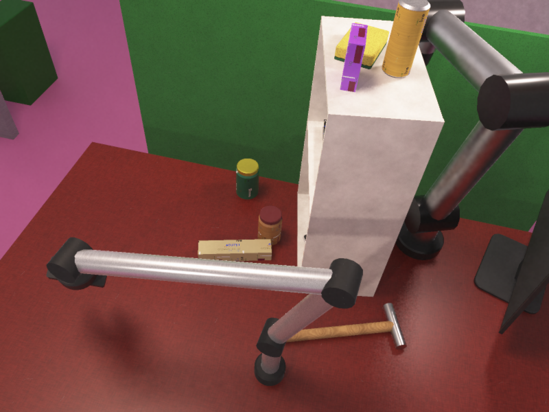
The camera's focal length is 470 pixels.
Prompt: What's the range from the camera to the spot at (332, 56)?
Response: Approx. 90.7 centimeters.

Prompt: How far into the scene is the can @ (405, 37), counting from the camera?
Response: Approx. 80.6 centimeters.

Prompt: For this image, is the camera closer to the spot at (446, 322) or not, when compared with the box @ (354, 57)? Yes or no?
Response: No.

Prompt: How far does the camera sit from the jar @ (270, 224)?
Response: Approx. 122.2 centimeters.

